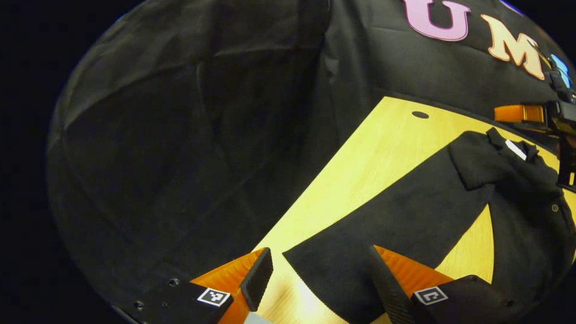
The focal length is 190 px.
depth at the wooden table at 369,157 (inches): 10.2
the spot at pixel 265,174 depth value (inches): 21.9
nearer of the spot at pixel 258,286 and the spot at pixel 318,104: spot at pixel 258,286
the spot at pixel 270,66 distance from lens (inches): 17.8
the spot at pixel 401,264 depth estimate (inches): 3.1
range the wooden table at 369,157 to the spot at pixel 358,37 (inches): 28.6
